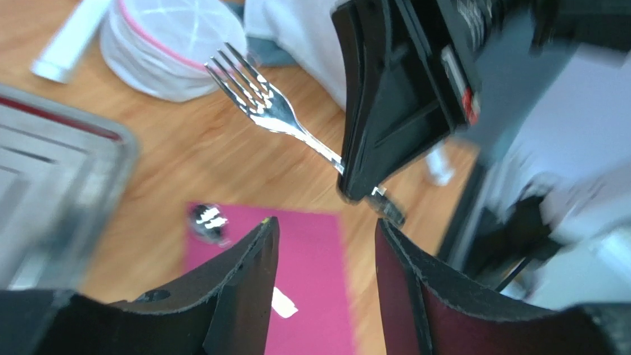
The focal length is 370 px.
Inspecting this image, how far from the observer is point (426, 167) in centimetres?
63.1

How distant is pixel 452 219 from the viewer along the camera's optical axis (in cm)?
59.8

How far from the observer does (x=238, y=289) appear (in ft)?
0.271

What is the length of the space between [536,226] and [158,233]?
47.8 centimetres

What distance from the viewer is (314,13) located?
1.806 feet

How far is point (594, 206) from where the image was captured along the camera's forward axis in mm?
422

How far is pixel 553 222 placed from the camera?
46.2 cm

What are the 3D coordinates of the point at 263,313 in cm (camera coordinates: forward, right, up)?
(11.4, -1.6, -4.2)

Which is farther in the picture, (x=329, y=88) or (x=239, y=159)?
(x=329, y=88)

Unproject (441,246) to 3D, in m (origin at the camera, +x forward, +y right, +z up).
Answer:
(0.560, 0.195, -0.108)

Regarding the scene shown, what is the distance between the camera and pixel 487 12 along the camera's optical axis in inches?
8.78

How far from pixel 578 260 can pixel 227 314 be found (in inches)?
32.11

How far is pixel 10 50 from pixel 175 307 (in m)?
0.524

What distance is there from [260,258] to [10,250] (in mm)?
363

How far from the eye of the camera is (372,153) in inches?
8.64

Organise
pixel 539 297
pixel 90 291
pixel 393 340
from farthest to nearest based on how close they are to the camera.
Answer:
pixel 539 297, pixel 90 291, pixel 393 340

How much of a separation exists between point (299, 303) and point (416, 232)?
0.223 m

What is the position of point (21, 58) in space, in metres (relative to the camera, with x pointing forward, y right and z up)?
(0.433, -0.341, 0.139)

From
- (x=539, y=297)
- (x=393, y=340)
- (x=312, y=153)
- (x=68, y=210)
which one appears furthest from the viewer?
(x=539, y=297)

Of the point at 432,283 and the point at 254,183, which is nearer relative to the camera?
the point at 432,283

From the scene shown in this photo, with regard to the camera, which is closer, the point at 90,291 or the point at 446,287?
the point at 446,287

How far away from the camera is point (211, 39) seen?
45.7cm

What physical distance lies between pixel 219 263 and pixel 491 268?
57.0cm
